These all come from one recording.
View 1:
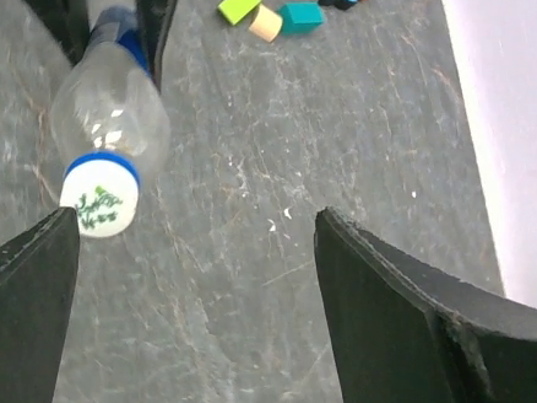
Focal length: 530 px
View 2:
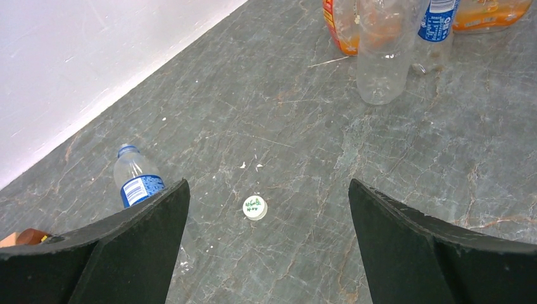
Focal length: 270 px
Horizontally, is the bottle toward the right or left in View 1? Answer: left
